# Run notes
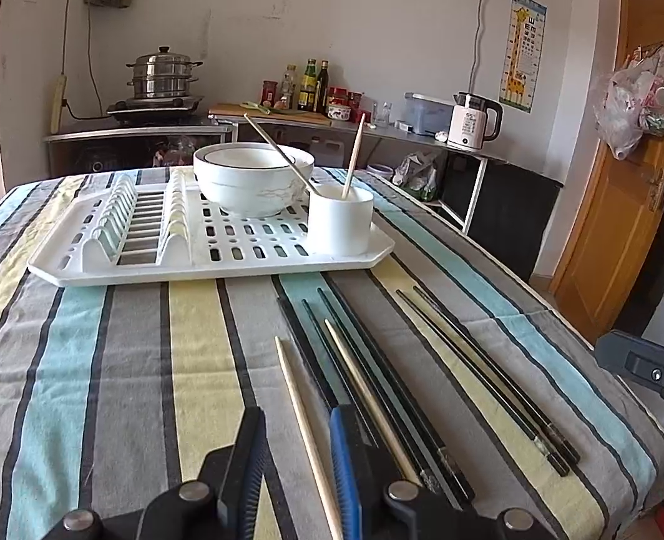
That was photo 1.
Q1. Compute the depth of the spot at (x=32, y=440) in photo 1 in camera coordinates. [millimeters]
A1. 154 mm, roughly.

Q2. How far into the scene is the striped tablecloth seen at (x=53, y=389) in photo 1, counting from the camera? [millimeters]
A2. Its depth is about 190 mm.

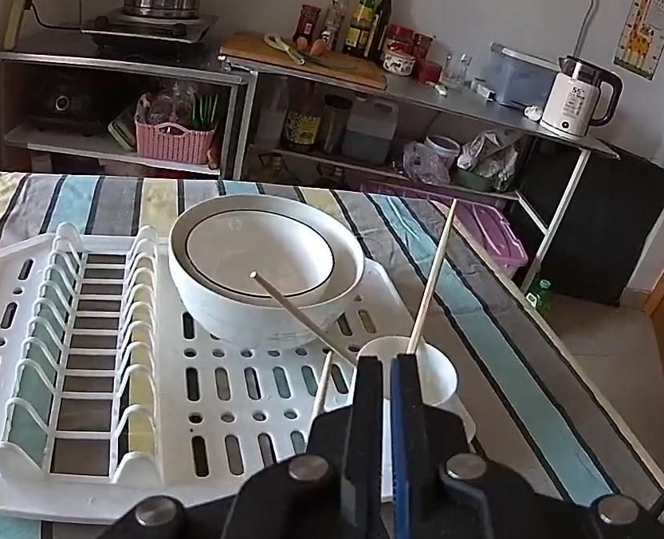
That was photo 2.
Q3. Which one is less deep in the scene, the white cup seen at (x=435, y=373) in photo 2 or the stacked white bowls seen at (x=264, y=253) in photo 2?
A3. The white cup, by the look of it.

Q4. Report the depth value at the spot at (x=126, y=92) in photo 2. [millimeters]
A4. The camera is 1233 mm from the spot at (x=126, y=92) in photo 2.

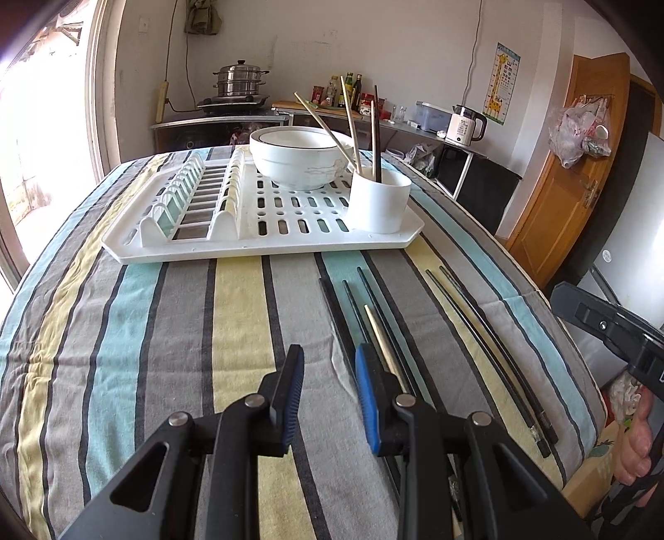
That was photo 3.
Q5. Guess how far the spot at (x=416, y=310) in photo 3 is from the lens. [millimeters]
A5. It's 218 mm away.

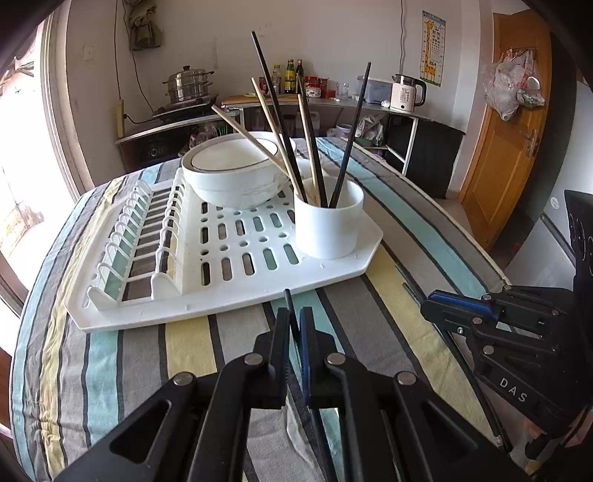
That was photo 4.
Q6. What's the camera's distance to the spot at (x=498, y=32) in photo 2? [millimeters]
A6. About 1476 mm from the camera.

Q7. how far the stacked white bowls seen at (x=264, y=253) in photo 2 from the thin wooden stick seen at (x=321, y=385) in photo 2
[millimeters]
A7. Around 123 mm.

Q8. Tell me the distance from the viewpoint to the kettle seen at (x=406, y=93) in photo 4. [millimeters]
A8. It's roughly 891 mm from the lens.

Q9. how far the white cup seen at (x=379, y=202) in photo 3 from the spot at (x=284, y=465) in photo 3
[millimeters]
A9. I'd say 242 mm.

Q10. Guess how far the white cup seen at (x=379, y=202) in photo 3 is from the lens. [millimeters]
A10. 251 mm, roughly.

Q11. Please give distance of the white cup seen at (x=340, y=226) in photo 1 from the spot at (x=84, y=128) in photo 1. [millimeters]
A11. 1295 mm or so.

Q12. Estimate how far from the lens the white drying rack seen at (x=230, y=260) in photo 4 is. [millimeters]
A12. Its depth is about 230 mm.

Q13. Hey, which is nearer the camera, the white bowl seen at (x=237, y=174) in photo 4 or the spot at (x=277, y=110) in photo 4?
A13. The spot at (x=277, y=110) in photo 4 is nearer the lens.

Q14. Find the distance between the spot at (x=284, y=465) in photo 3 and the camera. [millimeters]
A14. The spot at (x=284, y=465) in photo 3 sits about 116 mm away.

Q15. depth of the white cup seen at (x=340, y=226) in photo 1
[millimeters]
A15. Estimated at 378 mm.

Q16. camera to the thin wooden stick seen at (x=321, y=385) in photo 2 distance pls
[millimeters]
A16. It's 340 mm away.

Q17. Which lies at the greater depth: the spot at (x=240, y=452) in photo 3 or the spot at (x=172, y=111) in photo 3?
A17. It's the spot at (x=172, y=111) in photo 3.

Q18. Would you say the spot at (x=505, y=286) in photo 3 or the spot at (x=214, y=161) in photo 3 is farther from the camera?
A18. The spot at (x=214, y=161) in photo 3 is further away.

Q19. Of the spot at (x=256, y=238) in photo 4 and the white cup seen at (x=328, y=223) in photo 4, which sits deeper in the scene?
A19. The more distant is the spot at (x=256, y=238) in photo 4.

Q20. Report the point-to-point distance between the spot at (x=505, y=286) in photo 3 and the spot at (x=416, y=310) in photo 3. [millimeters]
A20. I get 162 mm.

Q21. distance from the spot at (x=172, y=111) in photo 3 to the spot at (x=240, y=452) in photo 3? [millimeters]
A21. Close to 1598 mm.

